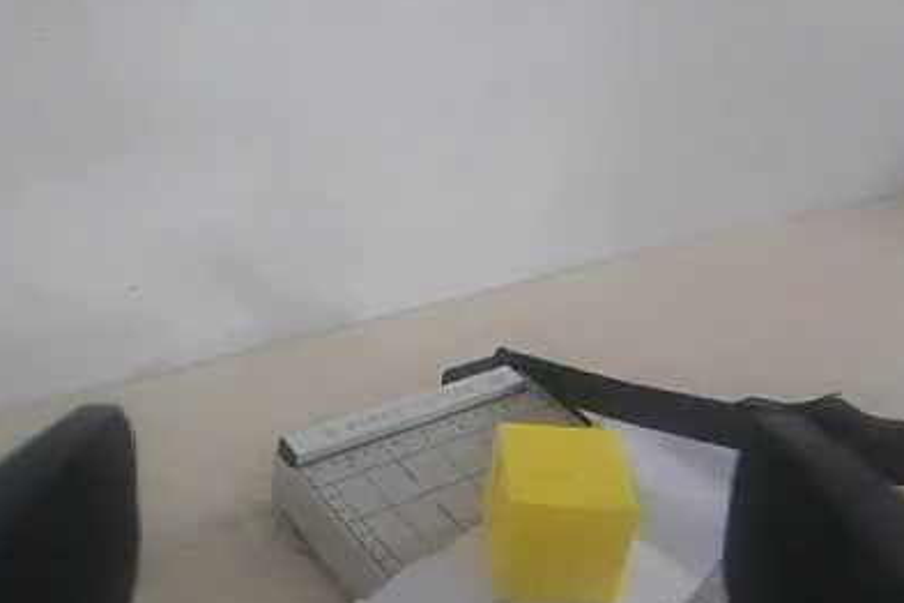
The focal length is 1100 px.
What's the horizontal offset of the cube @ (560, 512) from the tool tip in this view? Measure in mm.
Right by 61 mm
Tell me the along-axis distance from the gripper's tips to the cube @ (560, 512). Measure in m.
Roughly 0.333 m
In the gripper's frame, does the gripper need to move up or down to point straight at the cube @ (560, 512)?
Down
